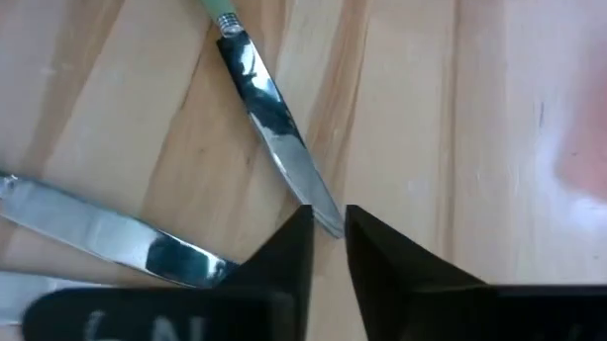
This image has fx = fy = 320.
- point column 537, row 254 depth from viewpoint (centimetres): 15
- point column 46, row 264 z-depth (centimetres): 12
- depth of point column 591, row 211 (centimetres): 17
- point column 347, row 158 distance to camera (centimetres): 15
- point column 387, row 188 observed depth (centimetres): 15
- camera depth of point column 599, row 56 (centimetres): 20
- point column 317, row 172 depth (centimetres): 14
